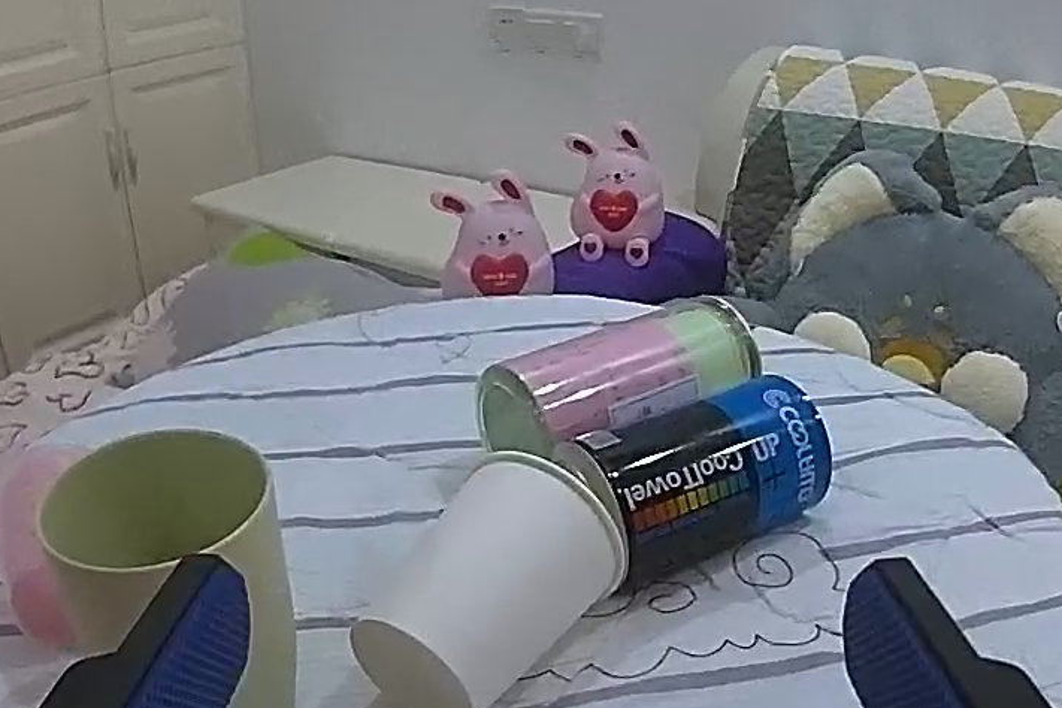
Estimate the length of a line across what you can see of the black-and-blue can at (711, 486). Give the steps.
Physical span ≈ 6.0 cm
Edges: (678, 410), (736, 544)
Span in pixels = √((736 - 678)² + (544 - 410)²) = 146 px
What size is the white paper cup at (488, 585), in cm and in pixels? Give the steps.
Physical span ≈ 10.2 cm
Edges: (382, 692), (586, 488)
Span in pixels = √((586 - 382)² + (692 - 488)²) = 288 px
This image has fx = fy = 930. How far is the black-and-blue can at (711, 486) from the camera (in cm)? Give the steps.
Distance = focal length · physical span / span in pixels = 930 · 6.0 / 146 = 38.2 cm
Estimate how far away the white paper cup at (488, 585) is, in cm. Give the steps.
Distance = focal length · physical span / span in pixels = 930 · 10.2 / 288 = 32.9 cm
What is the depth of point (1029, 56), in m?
1.055
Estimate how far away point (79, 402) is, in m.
1.372
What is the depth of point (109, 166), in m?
1.924
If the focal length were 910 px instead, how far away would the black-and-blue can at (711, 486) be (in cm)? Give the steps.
Distance = focal length · physical span / span in pixels = 910 · 6.0 / 146 = 37.4 cm
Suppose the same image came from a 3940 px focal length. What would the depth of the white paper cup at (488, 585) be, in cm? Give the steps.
Distance = focal length · physical span / span in pixels = 3940 · 10.2 / 288 = 139.5 cm
